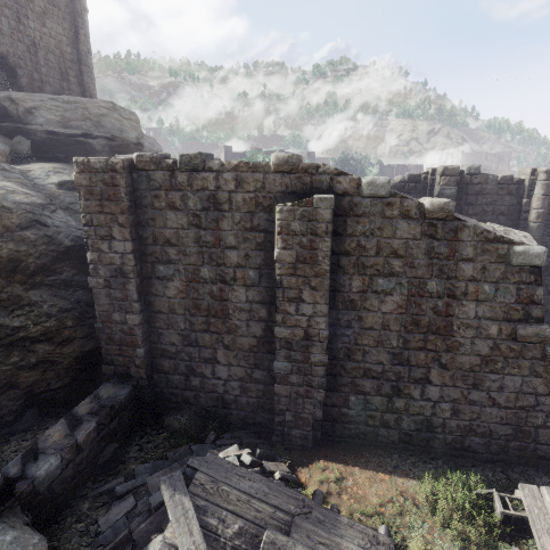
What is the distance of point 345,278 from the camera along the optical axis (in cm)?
888

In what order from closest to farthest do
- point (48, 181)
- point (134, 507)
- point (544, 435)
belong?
point (134, 507)
point (544, 435)
point (48, 181)

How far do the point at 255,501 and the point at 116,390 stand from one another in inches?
200

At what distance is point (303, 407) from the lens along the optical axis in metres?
9.76

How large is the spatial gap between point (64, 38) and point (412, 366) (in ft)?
96.4

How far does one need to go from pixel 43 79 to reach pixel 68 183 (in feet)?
46.7

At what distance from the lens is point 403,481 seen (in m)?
8.84

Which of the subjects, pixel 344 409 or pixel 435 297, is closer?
pixel 435 297

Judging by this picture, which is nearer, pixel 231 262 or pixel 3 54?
pixel 231 262

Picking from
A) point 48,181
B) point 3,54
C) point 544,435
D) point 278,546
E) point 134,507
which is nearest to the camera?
point 278,546

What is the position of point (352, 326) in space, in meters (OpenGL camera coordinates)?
(2.01, -1.30, -9.20)

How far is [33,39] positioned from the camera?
884 inches

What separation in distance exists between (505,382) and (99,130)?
73.8 ft

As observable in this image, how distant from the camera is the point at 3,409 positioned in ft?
35.2

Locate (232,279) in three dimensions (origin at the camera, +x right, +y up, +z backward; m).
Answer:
(-1.04, -0.10, -9.57)

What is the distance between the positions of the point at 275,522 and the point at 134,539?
265 centimetres

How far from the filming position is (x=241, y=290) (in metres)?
9.60

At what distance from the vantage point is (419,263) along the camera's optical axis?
8.37 m

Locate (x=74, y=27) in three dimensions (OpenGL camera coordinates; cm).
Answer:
(-1346, 1681, -2552)

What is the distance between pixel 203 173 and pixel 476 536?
9.94 meters

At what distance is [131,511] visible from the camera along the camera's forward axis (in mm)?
8074

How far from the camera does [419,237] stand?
820cm
